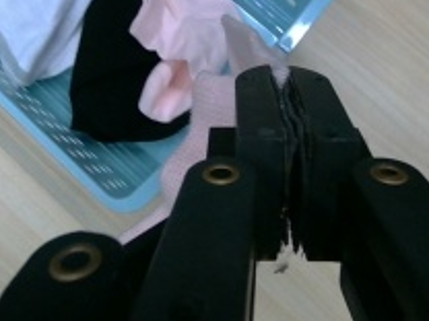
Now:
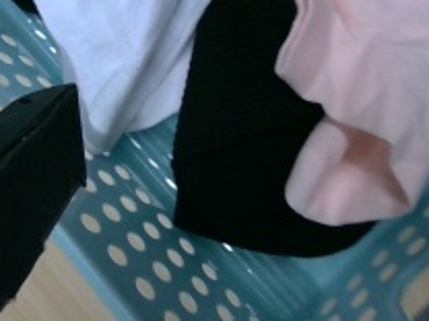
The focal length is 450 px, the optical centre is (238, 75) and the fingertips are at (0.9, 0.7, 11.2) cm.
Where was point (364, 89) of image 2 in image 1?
[178, 41]
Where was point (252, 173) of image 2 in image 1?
[118, 93]
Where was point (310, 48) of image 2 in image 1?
[150, 22]
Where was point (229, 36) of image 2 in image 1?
[104, 17]
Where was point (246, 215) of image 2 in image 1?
[114, 119]
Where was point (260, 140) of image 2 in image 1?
[123, 74]
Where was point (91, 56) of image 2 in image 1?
[18, 31]
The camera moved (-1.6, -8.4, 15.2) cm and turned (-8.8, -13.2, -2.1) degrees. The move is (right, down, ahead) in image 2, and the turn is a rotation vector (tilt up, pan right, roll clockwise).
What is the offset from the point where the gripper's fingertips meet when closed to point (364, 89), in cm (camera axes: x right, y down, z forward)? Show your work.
Same point in image 1: (178, 41)
Lens distortion: small
With the camera's turn undone = (178, 41) rotated by (8.8, 13.2, 2.1) degrees = (285, -30)
Parallax in y = -30 - 89 = -119 px
Pixels from centre = -30 - 75 = -105 px
Depth = (focal length · move down - pixels from centre · move ahead) / parallax = (450 · (-8.4) - (-105) · 15.2) / (-119) = (-3780 - (-1596)) / (-119) = -2184 / (-119) = 18.4 cm
Right of the camera = (x - centre x) · depth / focal length = (364 - 238) · 18.4 / 450 = 5.2 cm
Down from the camera = (y - centre y) · depth / focal length = (89 - 75) · 18.4 / 450 = 0.6 cm
Offset = (right, down, depth) - fingertips = (5.2, 0.6, 18.4) - (0.9, 0.7, 11.2) = (4.3, -0.1, 7.2) cm
Between the fingers? no
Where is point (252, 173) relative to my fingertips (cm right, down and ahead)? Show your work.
Same point in image 1: (118, 93)
Lens distortion: small
With the camera's turn undone = (118, 93) rotated by (8.8, 13.2, 2.1) degrees = (225, 21)
Parallax in y = 21 - 173 = -152 px
Pixels from centre = 21 - 75 = -54 px
Depth = (focal length · move down - pixels from centre · move ahead) / parallax = (450 · (-8.4) - (-54) · 15.2) / (-152) = (-3780 - (-820.8)) / (-152) = -2959.2 / (-152) = 19.5 cm
Right of the camera = (x - centre x) · depth / focal length = (252 - 238) · 19.5 / 450 = 0.6 cm
Down from the camera = (y - centre y) · depth / focal length = (173 - 75) · 19.5 / 450 = 4.2 cm
Offset = (right, down, depth) - fingertips = (0.6, 4.2, 19.5) - (0.9, 0.7, 11.2) = (-0.3, 3.5, 8.3) cm
Between the fingers? no
